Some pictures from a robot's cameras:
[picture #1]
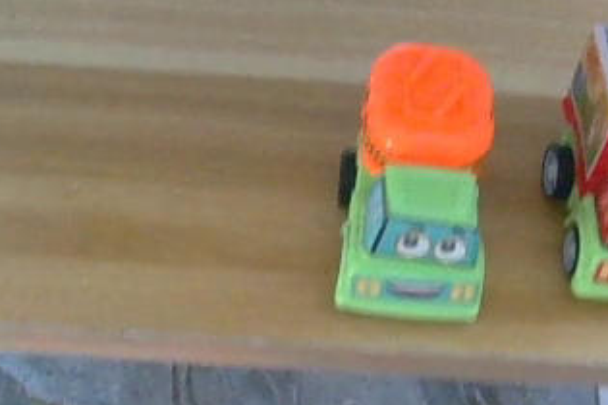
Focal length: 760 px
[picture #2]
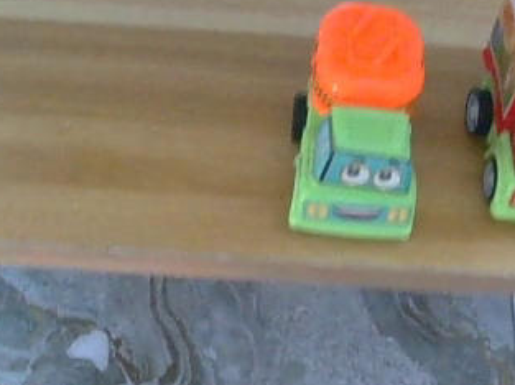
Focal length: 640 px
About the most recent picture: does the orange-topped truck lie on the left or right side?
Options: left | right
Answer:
right
